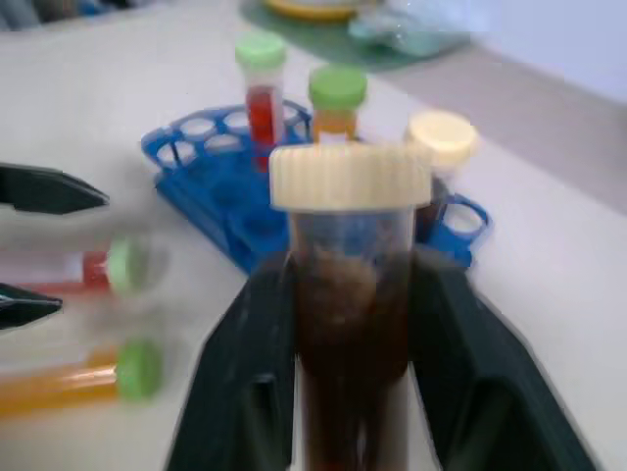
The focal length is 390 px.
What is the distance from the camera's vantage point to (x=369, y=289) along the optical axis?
7.7 cm

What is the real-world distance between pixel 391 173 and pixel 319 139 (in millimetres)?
186

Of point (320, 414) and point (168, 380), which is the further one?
point (168, 380)

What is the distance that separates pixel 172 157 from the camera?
30.8cm

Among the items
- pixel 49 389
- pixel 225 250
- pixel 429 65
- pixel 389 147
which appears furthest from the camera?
pixel 429 65

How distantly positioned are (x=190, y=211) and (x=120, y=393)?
13.6 cm

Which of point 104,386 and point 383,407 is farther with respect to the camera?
point 104,386

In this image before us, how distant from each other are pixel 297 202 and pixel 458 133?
15.2 centimetres

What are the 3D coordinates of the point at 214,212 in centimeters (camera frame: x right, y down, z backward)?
(-6.5, -1.5, -26.1)

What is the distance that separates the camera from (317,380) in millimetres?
83

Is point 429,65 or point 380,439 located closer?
point 380,439

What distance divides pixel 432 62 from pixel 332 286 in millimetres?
522

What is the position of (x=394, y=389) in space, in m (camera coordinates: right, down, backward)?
(0.018, 0.033, -0.084)

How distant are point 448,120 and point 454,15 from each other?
0.467m

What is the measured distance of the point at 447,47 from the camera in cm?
54.5

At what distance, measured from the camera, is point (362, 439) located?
0.272ft

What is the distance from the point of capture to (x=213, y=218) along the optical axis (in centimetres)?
26.9

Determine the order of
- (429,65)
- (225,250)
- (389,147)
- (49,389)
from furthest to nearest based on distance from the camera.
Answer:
(429,65) → (225,250) → (49,389) → (389,147)

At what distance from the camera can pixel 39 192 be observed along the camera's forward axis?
210 mm

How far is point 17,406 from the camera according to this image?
8.06 inches

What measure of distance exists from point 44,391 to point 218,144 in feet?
0.661

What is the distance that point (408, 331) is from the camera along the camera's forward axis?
0.085 m

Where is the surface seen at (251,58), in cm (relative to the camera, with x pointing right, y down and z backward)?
(-3.9, -11.6, -25.2)
